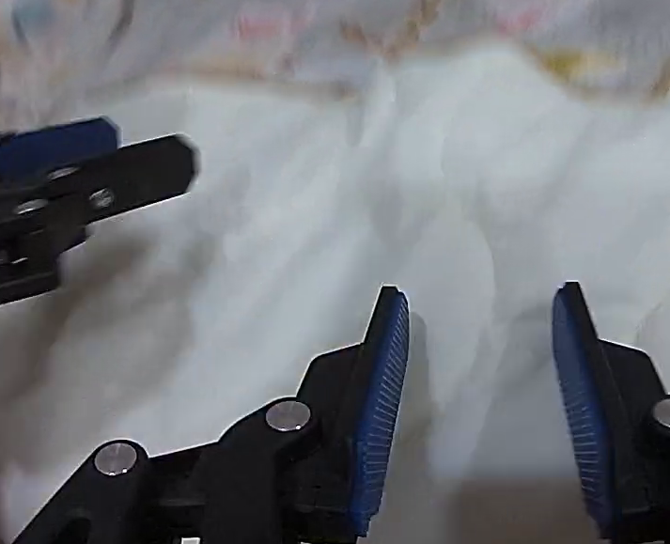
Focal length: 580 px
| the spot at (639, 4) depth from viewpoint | 0.316 meters. |
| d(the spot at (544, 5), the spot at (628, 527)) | 0.385 meters. |
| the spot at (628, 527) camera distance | 0.070 meters. |
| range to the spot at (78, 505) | 0.076 meters. |
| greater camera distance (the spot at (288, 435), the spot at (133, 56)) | The spot at (133, 56). |
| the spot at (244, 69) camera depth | 0.503 meters. |
